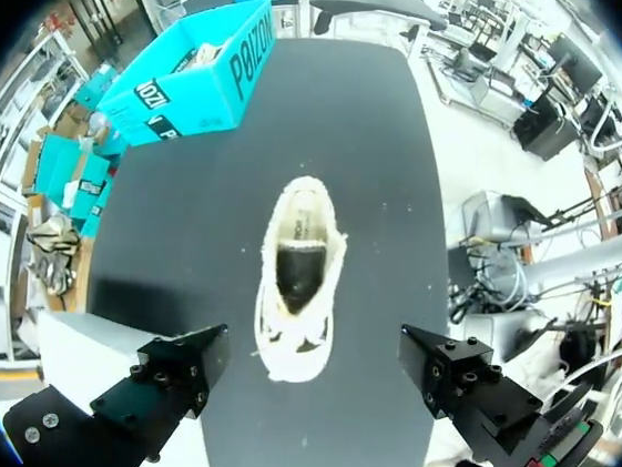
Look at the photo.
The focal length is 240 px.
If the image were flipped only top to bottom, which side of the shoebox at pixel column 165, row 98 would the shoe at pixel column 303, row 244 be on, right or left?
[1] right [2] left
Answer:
1
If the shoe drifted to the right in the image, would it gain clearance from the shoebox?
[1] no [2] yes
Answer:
2
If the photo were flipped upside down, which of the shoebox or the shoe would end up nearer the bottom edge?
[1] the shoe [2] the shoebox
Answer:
2
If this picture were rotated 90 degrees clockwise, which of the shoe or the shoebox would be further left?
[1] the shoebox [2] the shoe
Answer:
2
